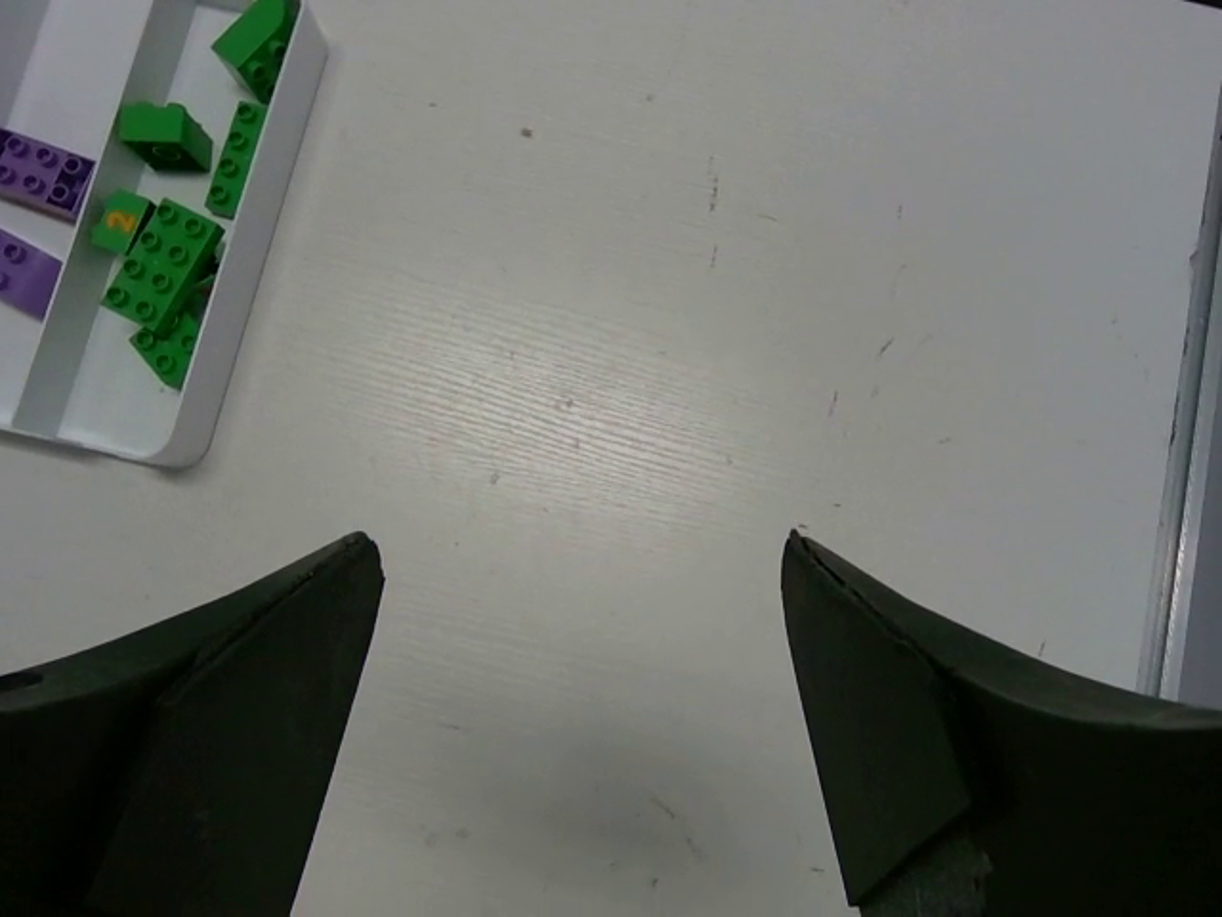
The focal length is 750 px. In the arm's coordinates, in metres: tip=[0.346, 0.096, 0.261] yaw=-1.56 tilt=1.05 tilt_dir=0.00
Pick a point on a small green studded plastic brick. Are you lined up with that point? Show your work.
Small green studded plastic brick: pixel (252, 46)
Spot straight below the gripper: (593, 578)
Gap right in the picture ≈ -0.181 m
Gap up in the picture ≈ 0.273 m
Picture right, in the arm's axes = (cos(yaw), sin(yaw)) = (cos(-1.56), sin(-1.56)) = (0.011, -1.000)
Picture up, in the arm's axes = (-sin(yaw), cos(yaw)) = (1.000, 0.011)
Move = gap right * picture right + gap up * picture up = -0.181 * (0.011, -1.000) + 0.273 * (1.000, 0.011) = (0.271, 0.184) m
Goal = tip + move = (0.346, 0.096) + (0.271, 0.184) = (0.617, 0.280) m
Length of the move = sqrt(0.271^2 + 0.184^2) = 0.328 m
Lined up (within 0.02 m)? 0.328 >= 0.02, so no
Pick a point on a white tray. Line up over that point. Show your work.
White tray: pixel (79, 386)
Spot straight below the gripper: (593, 578)
Gap right in the picture ≈ -0.276 m
Gap up in the picture ≈ 0.098 m
Picture right, in the arm's axes = (cos(yaw), sin(yaw)) = (cos(-1.56), sin(-1.56)) = (0.011, -1.000)
Picture up, in the arm's axes = (-sin(yaw), cos(yaw)) = (1.000, 0.011)
Move = gap right * picture right + gap up * picture up = -0.276 * (0.011, -1.000) + 0.098 * (1.000, 0.011) = (0.095, 0.277) m
Goal = tip + move = (0.346, 0.096) + (0.095, 0.277) = (0.441, 0.373) m
Length of the move = sqrt(0.095^2 + 0.277^2) = 0.293 m
Lined up before moving (within 0.02 m)? 0.293 >= 0.02, so no
